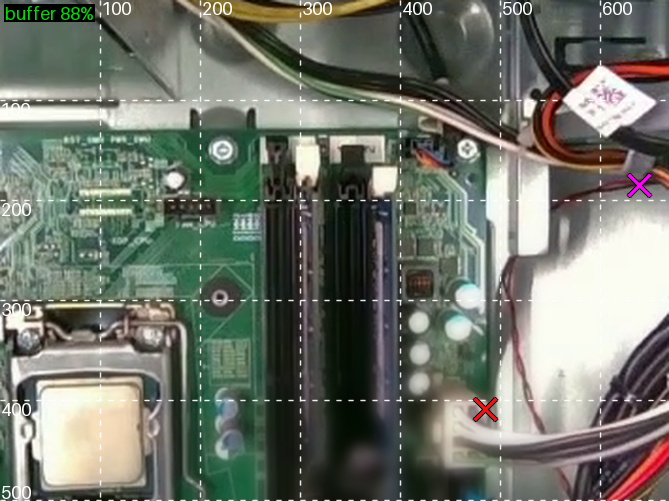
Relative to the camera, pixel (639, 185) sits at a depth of 24.8 centimeters.
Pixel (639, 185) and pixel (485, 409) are 9.5 centimeters apart.
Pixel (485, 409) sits 21.1 centimeters from the camera.
